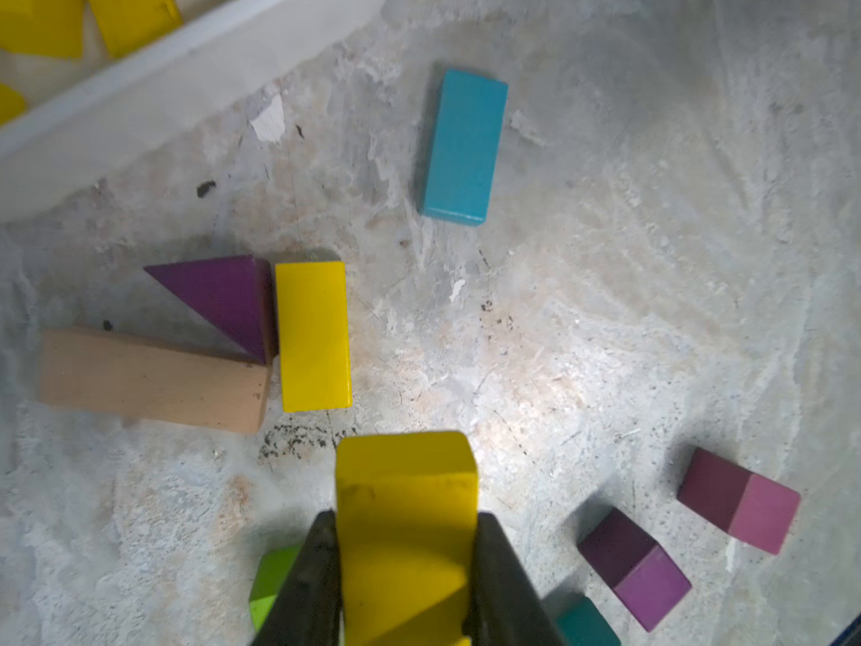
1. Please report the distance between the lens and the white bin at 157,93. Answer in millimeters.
124 millimeters
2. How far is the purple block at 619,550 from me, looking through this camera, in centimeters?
19 centimeters
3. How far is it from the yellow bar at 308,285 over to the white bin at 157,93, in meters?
0.08 meters
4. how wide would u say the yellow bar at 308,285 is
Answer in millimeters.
29 millimeters
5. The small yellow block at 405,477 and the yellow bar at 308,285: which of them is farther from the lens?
the yellow bar
